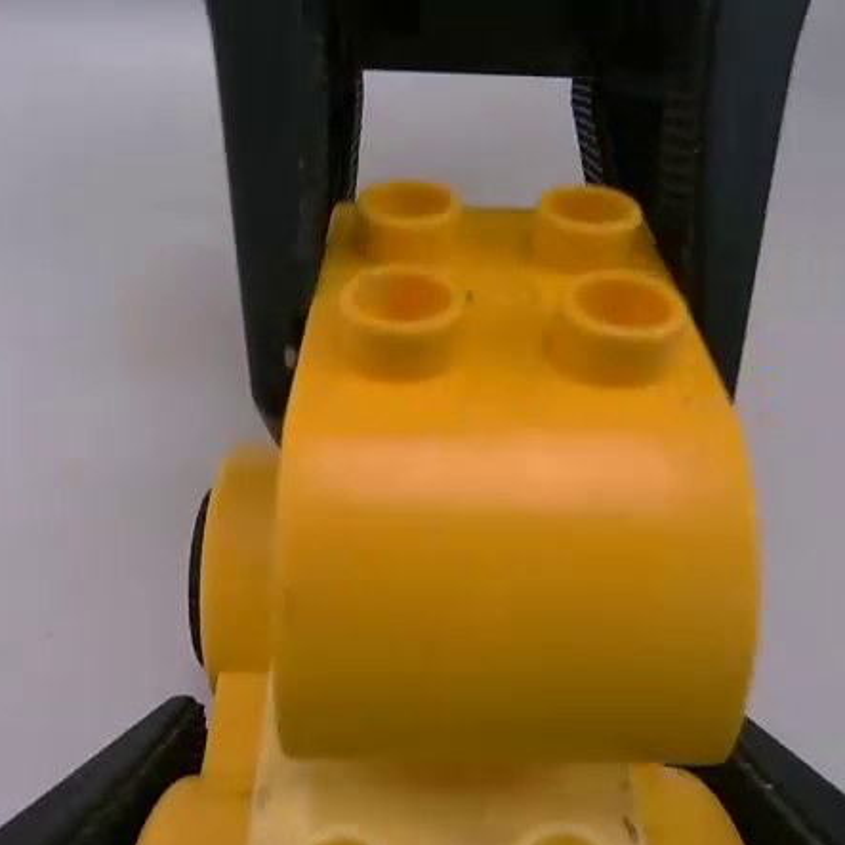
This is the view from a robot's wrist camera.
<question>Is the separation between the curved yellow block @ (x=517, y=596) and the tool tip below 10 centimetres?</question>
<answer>yes</answer>
